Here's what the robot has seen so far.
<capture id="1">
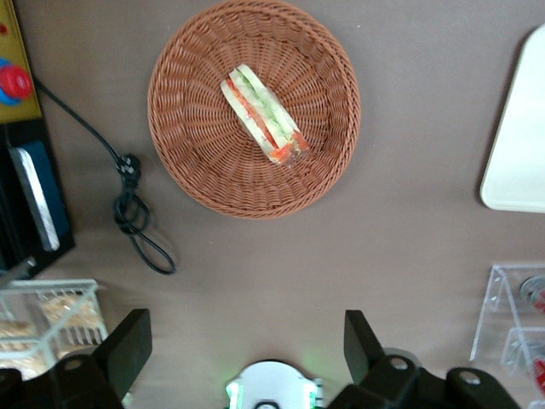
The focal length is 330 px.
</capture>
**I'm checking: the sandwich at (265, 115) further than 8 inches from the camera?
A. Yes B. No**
A

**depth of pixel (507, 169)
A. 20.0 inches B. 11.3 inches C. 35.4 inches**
A

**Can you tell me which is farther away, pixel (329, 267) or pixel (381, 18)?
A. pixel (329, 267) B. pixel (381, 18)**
A

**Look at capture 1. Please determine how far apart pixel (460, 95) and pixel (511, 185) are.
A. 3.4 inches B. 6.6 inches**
B

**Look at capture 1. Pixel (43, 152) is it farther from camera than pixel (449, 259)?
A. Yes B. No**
B

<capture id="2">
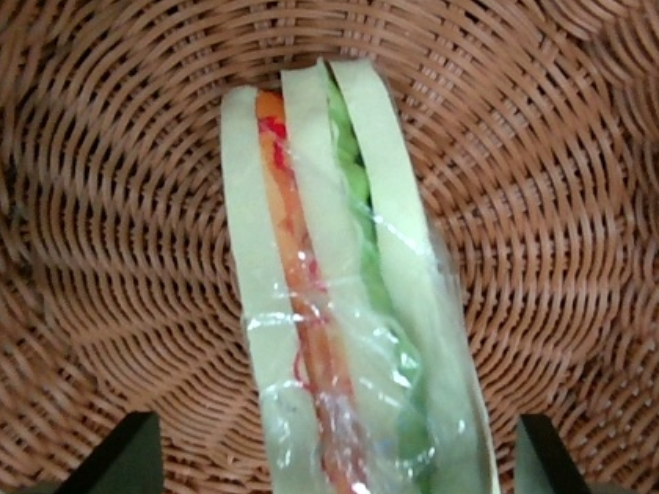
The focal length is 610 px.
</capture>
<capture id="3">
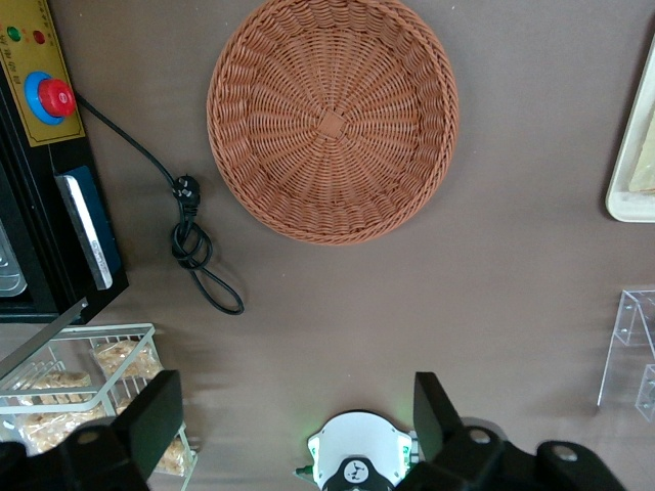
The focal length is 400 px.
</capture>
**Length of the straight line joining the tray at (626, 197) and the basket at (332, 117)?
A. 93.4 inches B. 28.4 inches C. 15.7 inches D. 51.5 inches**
C

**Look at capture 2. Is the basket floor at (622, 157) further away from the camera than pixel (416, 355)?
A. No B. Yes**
B

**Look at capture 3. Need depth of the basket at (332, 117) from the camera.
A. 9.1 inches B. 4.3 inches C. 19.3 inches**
C

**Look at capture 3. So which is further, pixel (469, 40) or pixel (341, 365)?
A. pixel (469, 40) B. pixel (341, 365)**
B

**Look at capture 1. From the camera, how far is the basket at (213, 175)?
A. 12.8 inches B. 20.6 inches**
B

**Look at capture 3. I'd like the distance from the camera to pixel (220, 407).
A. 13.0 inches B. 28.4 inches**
B

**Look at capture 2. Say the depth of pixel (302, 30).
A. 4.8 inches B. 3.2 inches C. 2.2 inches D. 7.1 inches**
D

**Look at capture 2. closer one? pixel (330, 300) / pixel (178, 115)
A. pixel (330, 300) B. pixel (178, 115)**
A

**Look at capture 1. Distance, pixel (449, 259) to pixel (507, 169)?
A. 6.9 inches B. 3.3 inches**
A

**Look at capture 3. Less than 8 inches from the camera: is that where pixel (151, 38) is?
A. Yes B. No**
B

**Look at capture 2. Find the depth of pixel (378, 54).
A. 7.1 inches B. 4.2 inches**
A

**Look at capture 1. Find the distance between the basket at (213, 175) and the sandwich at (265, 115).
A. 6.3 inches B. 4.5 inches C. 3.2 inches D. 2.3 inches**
A

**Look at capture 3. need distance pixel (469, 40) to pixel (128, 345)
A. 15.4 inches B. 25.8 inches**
B

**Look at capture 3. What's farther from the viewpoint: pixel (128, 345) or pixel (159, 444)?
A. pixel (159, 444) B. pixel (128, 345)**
B

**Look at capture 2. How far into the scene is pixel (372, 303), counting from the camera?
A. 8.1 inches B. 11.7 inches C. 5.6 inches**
C

